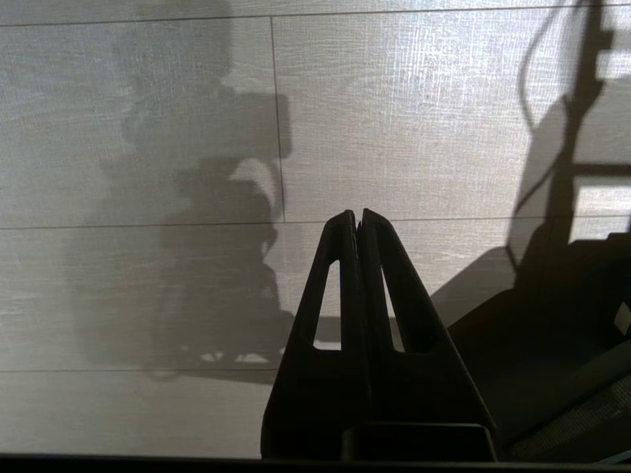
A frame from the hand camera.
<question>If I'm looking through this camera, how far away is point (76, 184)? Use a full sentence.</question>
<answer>From the viewpoint of this photo, point (76, 184) is 44.4 cm away.</answer>
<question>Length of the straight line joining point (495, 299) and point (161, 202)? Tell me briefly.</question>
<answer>Straight-line distance, point (495, 299) to point (161, 202): 38.0 cm.</answer>
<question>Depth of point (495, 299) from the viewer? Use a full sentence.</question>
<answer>Point (495, 299) appears at a camera distance of 48.0 cm.</answer>
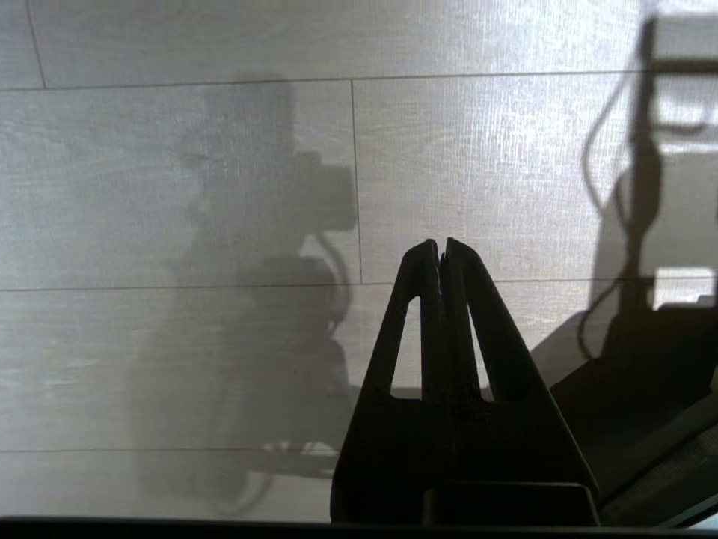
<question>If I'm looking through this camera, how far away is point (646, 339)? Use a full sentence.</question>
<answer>From the viewpoint of this photo, point (646, 339) is 48.2 cm away.</answer>
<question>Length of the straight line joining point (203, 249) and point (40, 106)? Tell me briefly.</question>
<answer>Straight-line distance, point (203, 249) to point (40, 106): 19.7 cm.</answer>
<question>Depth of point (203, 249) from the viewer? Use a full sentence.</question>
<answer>Point (203, 249) appears at a camera distance of 50.4 cm.</answer>
